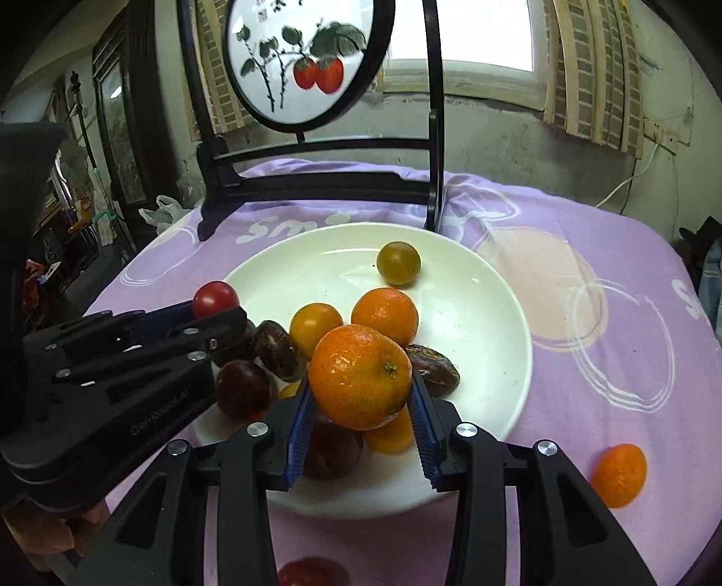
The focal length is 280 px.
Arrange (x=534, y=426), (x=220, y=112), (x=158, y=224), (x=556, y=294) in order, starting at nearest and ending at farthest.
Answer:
1. (x=534, y=426)
2. (x=556, y=294)
3. (x=220, y=112)
4. (x=158, y=224)

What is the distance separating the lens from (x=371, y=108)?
0.754 meters

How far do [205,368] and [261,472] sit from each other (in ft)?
0.126

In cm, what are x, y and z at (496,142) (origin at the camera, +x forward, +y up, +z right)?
(69.9, 52.8, 42.7)

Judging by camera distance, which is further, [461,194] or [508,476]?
[461,194]

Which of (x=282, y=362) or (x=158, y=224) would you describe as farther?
(x=158, y=224)

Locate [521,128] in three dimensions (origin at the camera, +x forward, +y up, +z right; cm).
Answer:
(62.5, 55.7, 49.4)

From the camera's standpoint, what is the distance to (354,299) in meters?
0.242

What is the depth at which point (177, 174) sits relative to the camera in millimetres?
1144

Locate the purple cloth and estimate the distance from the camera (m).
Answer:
[587, 252], 0.243 m

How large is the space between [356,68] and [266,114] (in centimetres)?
17.8

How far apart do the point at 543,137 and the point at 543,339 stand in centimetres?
81.5

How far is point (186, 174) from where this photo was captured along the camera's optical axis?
1.129 metres

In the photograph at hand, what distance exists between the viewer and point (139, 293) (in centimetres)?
28.8

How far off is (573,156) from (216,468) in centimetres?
104.8

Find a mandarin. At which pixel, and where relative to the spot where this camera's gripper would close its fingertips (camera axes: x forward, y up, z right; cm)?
(359,377), offset (-3.5, 1.2, -0.2)

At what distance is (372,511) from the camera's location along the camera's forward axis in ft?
0.336

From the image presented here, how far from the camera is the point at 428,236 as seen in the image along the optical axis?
0.825ft

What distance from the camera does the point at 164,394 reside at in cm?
6.1
